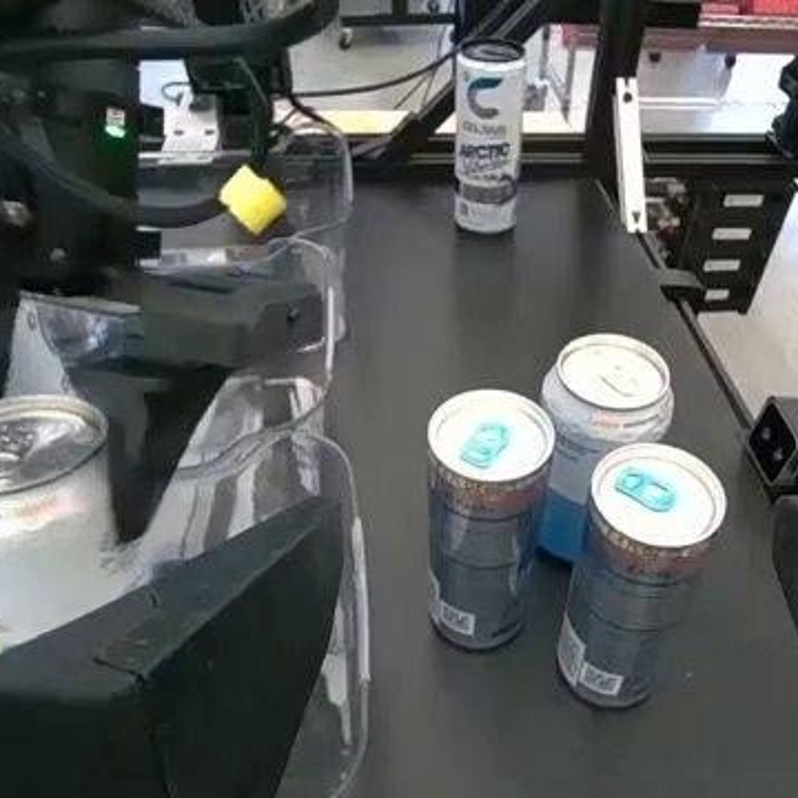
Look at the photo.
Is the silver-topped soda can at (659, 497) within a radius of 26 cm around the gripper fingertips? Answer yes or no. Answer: Yes.
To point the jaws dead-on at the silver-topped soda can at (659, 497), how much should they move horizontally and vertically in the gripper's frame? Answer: 4.8 cm right, 7.1 cm down.
